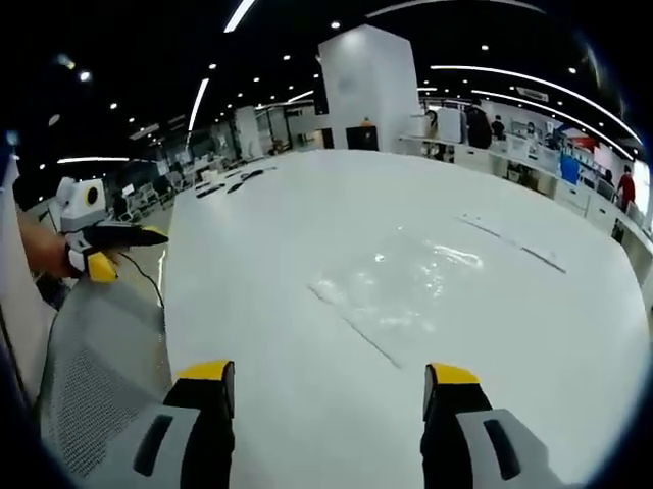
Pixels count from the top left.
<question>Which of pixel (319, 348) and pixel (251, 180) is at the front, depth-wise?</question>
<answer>Pixel (319, 348).</answer>
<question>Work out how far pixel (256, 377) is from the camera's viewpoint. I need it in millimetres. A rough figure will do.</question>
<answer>193mm.</answer>
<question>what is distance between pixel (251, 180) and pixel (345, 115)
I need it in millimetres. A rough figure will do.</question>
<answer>2573mm.</answer>
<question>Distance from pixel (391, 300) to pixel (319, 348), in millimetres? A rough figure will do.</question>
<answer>106mm.</answer>
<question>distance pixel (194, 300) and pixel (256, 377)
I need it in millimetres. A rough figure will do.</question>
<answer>188mm.</answer>
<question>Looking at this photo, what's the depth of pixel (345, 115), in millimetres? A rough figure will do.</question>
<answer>2665mm.</answer>
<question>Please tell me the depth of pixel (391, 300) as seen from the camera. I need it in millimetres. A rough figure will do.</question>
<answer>257mm.</answer>
